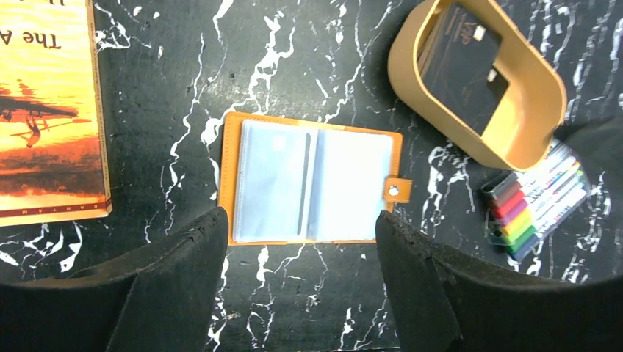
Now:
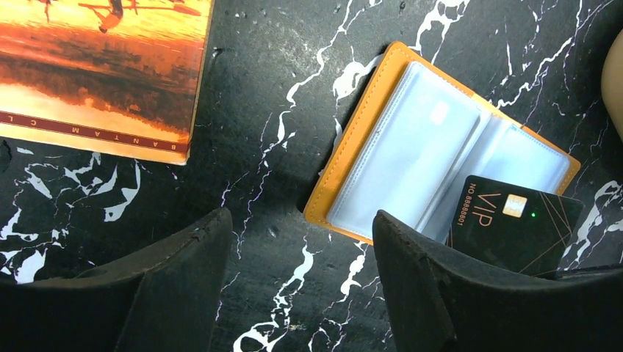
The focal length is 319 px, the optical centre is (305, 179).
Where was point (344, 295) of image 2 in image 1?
[262, 282]
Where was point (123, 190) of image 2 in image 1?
[70, 246]
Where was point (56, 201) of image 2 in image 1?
[21, 266]
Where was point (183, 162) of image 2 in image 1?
[105, 214]
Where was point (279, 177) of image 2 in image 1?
[183, 208]
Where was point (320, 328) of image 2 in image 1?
[252, 312]
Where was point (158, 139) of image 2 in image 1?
[83, 204]
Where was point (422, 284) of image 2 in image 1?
on the gripper
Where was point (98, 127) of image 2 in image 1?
[39, 206]
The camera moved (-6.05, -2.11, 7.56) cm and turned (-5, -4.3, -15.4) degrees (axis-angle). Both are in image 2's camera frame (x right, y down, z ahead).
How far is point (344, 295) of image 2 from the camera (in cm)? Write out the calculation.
Same point in image 1: (262, 282)
Lens distortion: small
With the camera's turn undone = (262, 282) rotated by (5, 4.3, 15.4) degrees = (265, 240)
Parallax in x = 265 − 344 = -79 px
Pixels from centre = 265 − 305 = -40 px
Depth = (focal length × move right − pixels from centre × move ahead) ÷ parallax = (319 × (-6.05) − (-40) × 7.56) ÷ (-79) = (-1929.95 − (-302.4)) ÷ (-79) = -1627.55 ÷ (-79) = 20.6 cm
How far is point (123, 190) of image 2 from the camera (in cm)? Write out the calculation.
Same point in image 1: (70, 246)
Lens distortion: small
With the camera's turn undone = (70, 246) rotated by (5, 4.3, 15.4) degrees = (101, 157)
Parallax in y = 157 − 190 = -33 px
Pixels from centre = 157 − 179 = -22 px
Depth = (focal length × move down − pixels from centre × move ahead) ÷ parallax = (319 × (-2.11) − (-22) × 7.56) ÷ (-33) = (-673.09 − (-166.32)) ÷ (-33) = -506.77 ÷ (-33) = 15.4 cm
